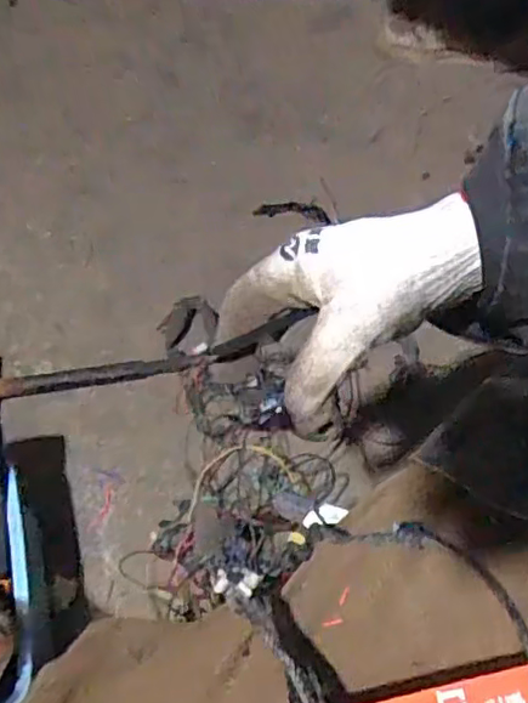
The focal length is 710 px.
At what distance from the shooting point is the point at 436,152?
1.32 metres

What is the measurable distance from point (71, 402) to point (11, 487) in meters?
0.20

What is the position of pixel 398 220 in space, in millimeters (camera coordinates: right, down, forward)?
(69, -67, 356)

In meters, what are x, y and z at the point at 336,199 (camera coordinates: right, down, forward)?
(0.141, -0.293, 1.350)

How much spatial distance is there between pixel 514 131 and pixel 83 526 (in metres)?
0.73

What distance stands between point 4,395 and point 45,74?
609mm

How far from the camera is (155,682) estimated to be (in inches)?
15.87

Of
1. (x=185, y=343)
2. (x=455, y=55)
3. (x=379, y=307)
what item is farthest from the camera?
(x=455, y=55)

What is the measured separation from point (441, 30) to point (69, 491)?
0.95 m

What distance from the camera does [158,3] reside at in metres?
1.24

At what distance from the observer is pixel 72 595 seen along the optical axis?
85.4cm

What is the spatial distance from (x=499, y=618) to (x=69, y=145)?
100.7cm

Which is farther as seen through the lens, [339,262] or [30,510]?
[30,510]

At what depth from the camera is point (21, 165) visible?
1.10 metres

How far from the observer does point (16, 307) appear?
102.1cm

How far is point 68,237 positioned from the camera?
1.06m

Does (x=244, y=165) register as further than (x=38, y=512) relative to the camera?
Yes

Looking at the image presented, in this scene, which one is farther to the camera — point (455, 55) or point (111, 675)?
point (455, 55)

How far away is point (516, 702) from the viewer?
0.33 metres

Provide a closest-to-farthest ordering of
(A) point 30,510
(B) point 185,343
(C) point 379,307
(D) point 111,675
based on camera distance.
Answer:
1. (C) point 379,307
2. (D) point 111,675
3. (A) point 30,510
4. (B) point 185,343

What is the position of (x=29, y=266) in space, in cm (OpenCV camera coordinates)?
(-33.0, -12.2, 104.1)

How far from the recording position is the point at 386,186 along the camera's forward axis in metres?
1.37

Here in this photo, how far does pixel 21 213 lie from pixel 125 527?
1.631 feet
